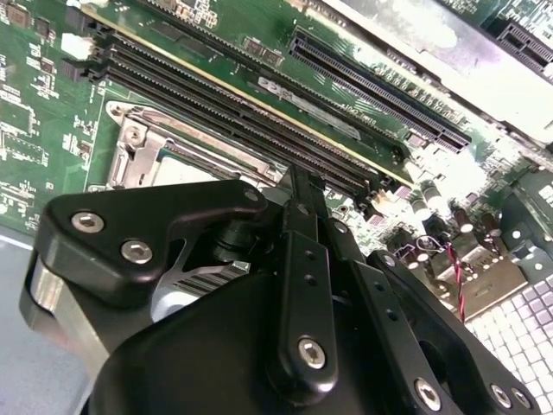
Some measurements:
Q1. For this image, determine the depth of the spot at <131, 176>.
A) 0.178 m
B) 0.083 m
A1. A

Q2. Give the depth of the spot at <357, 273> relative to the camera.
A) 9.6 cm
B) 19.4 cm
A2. A

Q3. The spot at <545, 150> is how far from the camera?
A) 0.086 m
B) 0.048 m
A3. A

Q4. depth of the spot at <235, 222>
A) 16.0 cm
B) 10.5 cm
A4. B

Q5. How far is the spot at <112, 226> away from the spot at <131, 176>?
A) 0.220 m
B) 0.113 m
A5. B

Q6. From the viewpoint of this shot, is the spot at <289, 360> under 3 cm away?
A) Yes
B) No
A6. B

